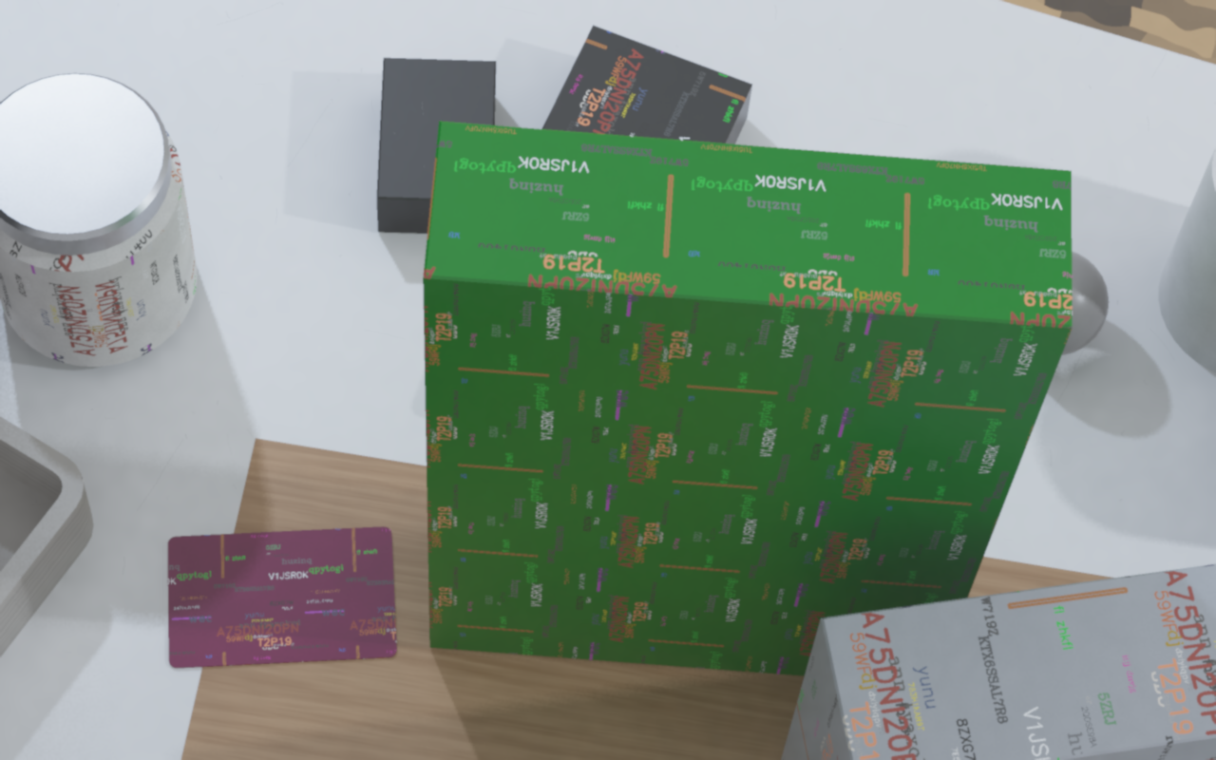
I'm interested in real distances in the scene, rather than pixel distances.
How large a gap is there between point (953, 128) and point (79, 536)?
1.305ft

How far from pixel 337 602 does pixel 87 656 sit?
96 mm

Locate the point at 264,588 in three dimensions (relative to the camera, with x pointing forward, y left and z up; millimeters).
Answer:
(1186, 131, -80)

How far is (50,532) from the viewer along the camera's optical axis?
3.786 feet

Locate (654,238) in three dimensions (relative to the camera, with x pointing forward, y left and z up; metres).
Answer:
(0.923, -0.014, 0.042)

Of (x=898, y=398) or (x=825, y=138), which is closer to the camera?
(x=898, y=398)

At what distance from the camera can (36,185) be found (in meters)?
1.142

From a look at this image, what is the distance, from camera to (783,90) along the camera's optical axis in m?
1.297

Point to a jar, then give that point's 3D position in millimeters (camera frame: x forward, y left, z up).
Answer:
[91,221], at (1136, 189, 58)

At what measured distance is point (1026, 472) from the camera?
1224 millimetres

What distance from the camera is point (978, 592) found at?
1.200 metres

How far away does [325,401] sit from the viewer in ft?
4.015

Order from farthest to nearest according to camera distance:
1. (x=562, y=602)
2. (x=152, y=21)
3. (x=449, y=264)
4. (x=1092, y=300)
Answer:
(x=152, y=21) > (x=1092, y=300) > (x=562, y=602) > (x=449, y=264)

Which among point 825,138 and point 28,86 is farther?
point 825,138

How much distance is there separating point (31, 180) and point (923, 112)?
37.8 centimetres

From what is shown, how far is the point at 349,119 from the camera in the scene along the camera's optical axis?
4.205 ft

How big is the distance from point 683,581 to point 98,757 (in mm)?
232

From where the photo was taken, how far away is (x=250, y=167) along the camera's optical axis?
127.0 cm
